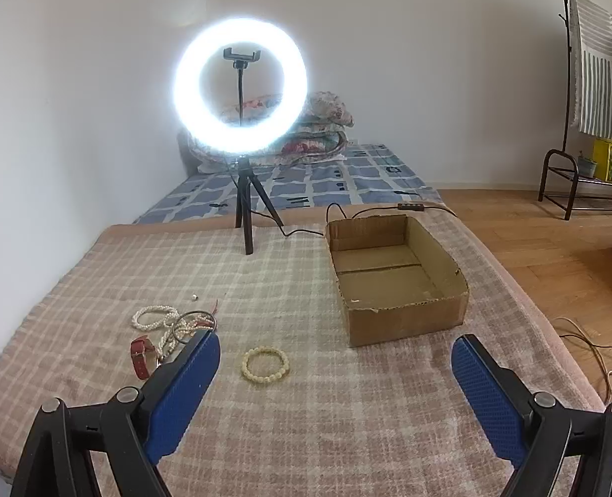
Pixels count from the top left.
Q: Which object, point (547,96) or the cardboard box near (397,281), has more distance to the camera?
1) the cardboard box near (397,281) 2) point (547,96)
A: 2
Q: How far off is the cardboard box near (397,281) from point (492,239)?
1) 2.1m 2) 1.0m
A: 2
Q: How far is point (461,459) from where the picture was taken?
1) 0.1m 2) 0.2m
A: 2
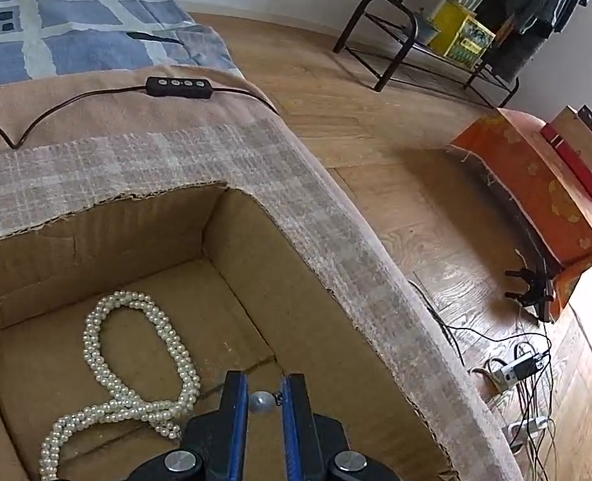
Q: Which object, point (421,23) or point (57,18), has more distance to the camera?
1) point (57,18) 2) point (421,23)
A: 2
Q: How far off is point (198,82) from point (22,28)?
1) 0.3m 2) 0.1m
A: 1
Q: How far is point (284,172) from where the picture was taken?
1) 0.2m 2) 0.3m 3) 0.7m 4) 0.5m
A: 2
